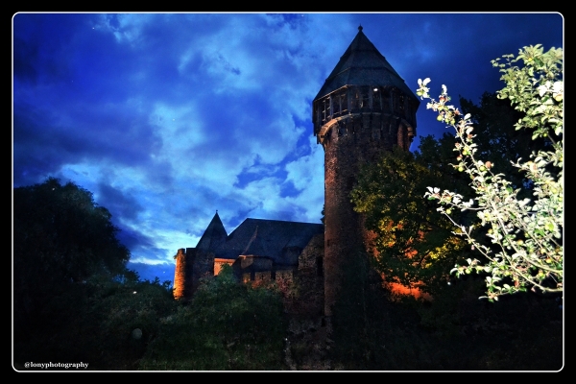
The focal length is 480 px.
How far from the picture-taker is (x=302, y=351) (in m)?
24.9

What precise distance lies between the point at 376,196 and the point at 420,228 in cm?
269

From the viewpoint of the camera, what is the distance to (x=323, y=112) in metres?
32.6

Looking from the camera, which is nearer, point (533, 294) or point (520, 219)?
point (520, 219)

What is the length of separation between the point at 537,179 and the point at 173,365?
16813 millimetres

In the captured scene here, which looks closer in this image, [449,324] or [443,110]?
[443,110]

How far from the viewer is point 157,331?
22.8 m

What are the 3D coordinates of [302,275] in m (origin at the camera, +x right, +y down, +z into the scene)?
(0.98, 5.49, 31.73)

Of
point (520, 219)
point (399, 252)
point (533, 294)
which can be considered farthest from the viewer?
point (399, 252)

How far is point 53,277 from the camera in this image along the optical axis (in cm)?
2692

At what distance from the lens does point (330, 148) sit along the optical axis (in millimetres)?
31344

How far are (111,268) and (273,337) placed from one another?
648 inches

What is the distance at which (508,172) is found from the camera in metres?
18.9

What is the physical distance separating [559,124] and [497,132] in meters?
13.6

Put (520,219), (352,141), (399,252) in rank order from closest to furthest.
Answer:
(520,219)
(399,252)
(352,141)

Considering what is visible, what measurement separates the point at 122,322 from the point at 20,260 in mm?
7098

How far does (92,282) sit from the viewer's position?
88.4ft

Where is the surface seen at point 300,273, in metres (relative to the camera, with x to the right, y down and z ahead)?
(0.86, 5.38, 31.86)

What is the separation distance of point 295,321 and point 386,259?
7.39 metres

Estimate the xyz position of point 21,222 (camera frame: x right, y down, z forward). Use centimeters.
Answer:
(-1526, 173, 2752)

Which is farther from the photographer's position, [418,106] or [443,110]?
[418,106]

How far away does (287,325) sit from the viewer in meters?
26.3

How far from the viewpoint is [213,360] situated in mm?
20453
